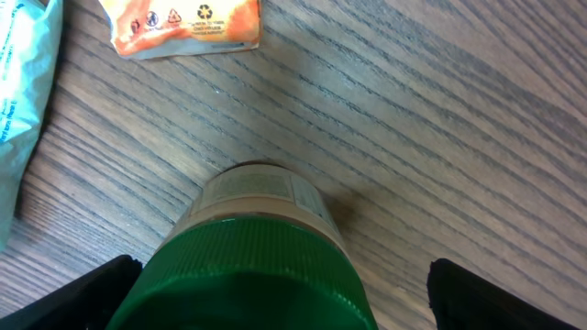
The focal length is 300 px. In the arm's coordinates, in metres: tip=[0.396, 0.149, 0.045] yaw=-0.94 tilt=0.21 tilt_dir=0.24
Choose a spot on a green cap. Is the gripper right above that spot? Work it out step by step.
Green cap: at (248, 273)
Going straight down, the gripper lands at: (282, 210)
Gap right in the picture ≈ -0.011 m
Gap up in the picture ≈ 0.019 m, after correcting for the viewing angle (in raw pixels, the point is below the landing spot)
Picture right, in the arm's axes = (cos(yaw), sin(yaw)) = (cos(-0.94), sin(-0.94)) = (0.590, -0.808)
Picture up, in the arm's axes = (-sin(yaw), cos(yaw)) = (0.808, 0.590)
Move = gap right × picture right + gap up × picture up = -0.011 × (0.590, -0.808) + 0.019 × (0.808, 0.590) = (0.009, 0.020) m
New position = tip + move = (0.396, 0.149) + (0.009, 0.020) = (0.405, 0.169) m
Length of the move = √(0.009² + 0.020²) = 0.022 m
Lined up (within 0.02 m)? 0.022 ≥ 0.02, so no
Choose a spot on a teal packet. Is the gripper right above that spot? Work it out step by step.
Teal packet: at (31, 22)
Going straight down, the gripper lands at: (282, 210)
Gap right in the picture ≈ -0.090 m
Gap up in the picture ≈ 0.079 m
Picture right, in the arm's axes = (cos(yaw), sin(yaw)) = (cos(-0.94), sin(-0.94)) = (0.590, -0.808)
Picture up, in the arm's axes = (-sin(yaw), cos(yaw)) = (0.808, 0.590)
Move = gap right × picture right + gap up × picture up = -0.090 × (0.590, -0.808) + 0.079 × (0.808, 0.590) = (0.011, 0.119) m
New position = tip + move = (0.396, 0.149) + (0.011, 0.119) = (0.407, 0.268) m
Length of the move = √(0.011² + 0.119²) = 0.120 m
Lined up (within 0.02 m)? 0.120 ≥ 0.02, so no
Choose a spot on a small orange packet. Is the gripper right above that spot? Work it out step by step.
Small orange packet: at (161, 27)
Going straight down, the gripper lands at: (282, 210)
Gap right in the picture ≈ -0.041 m
Gap up in the picture ≈ 0.076 m
Picture right, in the arm's axes = (cos(yaw), sin(yaw)) = (cos(-0.94), sin(-0.94)) = (0.590, -0.808)
Picture up, in the arm's axes = (-sin(yaw), cos(yaw)) = (0.808, 0.590)
Move = gap right × picture right + gap up × picture up = -0.041 × (0.590, -0.808) + 0.076 × (0.808, 0.590) = (0.037, 0.078) m
New position = tip + move = (0.396, 0.149) + (0.037, 0.078) = (0.433, 0.227) m
Length of the move = √(0.037² + 0.078²) = 0.086 m
Lined up (within 0.02 m)? 0.086 ≥ 0.02, so no
